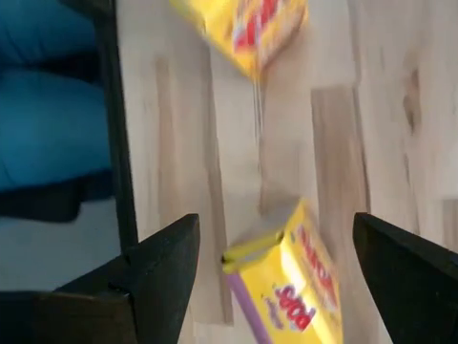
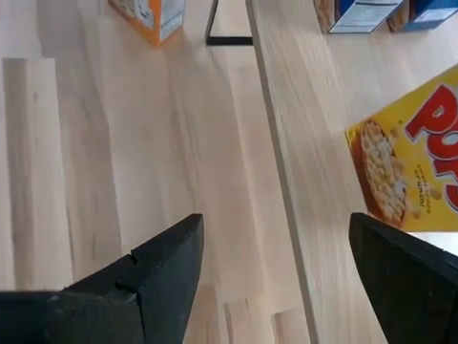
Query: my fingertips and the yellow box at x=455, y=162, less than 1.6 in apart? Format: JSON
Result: {"value": false}
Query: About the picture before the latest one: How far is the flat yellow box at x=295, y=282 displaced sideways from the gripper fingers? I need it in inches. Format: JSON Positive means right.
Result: {"right_in": 0.5}
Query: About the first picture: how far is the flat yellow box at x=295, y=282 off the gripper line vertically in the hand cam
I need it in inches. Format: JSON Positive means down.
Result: {"down_in": 2.1}
